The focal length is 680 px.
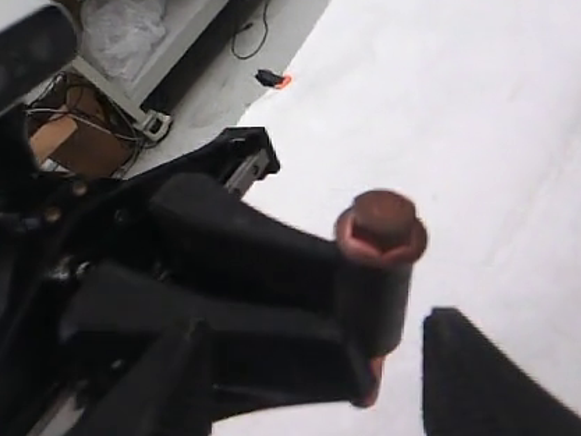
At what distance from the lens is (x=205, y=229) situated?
0.175m

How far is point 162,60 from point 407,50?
1959mm

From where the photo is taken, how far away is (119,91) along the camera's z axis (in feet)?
7.917

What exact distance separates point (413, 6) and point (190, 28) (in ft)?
6.295

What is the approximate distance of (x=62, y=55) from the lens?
18.4 cm

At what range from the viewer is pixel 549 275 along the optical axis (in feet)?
1.506

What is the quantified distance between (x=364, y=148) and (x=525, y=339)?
0.252m

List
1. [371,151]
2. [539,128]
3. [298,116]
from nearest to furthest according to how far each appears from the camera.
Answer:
[539,128] < [371,151] < [298,116]

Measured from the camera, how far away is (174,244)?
0.604 ft

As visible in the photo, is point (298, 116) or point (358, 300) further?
point (298, 116)

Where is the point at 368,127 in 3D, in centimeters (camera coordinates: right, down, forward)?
(7.5, -8.6, 64.9)

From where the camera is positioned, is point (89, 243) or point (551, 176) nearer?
point (89, 243)

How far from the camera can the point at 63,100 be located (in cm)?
249.2

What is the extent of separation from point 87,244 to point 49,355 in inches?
1.15

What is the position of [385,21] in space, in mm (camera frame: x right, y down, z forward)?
(102, -212, 725)

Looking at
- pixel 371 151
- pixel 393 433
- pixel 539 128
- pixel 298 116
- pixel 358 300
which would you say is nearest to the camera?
pixel 358 300

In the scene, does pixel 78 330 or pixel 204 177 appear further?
pixel 204 177

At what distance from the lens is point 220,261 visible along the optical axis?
177 mm

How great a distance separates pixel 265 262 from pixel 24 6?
93 mm

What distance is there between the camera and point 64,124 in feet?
8.006

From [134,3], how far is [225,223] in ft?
8.588

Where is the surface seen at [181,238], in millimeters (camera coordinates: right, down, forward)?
(-28, 5, 181)

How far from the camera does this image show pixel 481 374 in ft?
0.304
